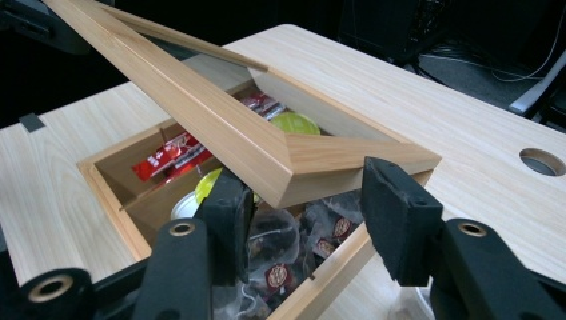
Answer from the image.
the surface at 510,95 range from camera - 62.7 inches
estimated 3D distance, the surface at 228,302 to the surface at 510,95 - 76.8 inches
the surface at 475,86 distance from viewpoint - 65.2 inches
the surface at 228,302 camera range - 8.4 inches
shallower of the surface at 305,256 and the surface at 443,138 - the surface at 305,256
camera depth of the surface at 294,28 - 25.8 inches
the surface at 258,219 distance to camera - 9.0 inches
